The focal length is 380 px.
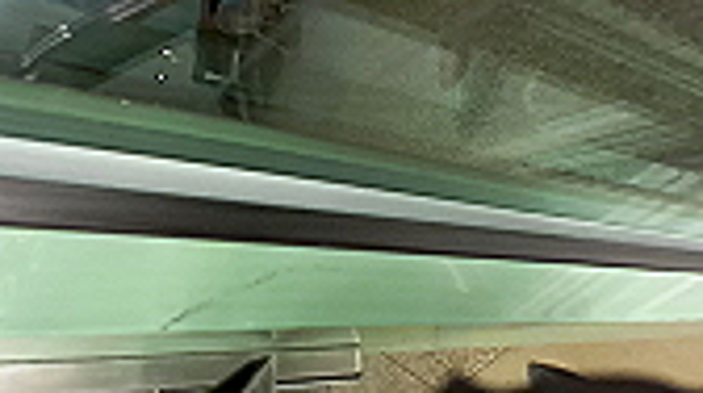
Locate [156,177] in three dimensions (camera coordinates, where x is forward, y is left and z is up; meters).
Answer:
(0.150, 0.077, 0.008)

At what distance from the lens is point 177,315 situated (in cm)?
14.9

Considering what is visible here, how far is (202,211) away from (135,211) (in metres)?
0.024

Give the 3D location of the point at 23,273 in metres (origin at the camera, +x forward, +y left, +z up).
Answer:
(0.125, 0.109, -0.026)

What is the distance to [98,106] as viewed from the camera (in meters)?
0.140

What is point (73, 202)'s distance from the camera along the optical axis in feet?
0.442

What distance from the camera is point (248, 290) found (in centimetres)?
15.9

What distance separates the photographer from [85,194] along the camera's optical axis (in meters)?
0.137

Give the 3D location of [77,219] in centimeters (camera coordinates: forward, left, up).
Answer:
(13.4, 9.7, -0.8)

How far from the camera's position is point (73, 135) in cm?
13.7

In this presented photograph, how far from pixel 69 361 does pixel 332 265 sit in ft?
0.403

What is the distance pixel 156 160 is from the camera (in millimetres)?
152

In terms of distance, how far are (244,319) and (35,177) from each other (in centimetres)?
9.3

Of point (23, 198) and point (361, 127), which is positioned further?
point (361, 127)

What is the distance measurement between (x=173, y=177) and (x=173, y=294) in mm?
47

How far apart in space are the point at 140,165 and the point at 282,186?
0.057m

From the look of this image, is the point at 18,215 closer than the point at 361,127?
Yes

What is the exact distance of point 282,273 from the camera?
0.534 ft

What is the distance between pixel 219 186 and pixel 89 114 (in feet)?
0.173

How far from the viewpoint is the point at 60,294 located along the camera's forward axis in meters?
0.132
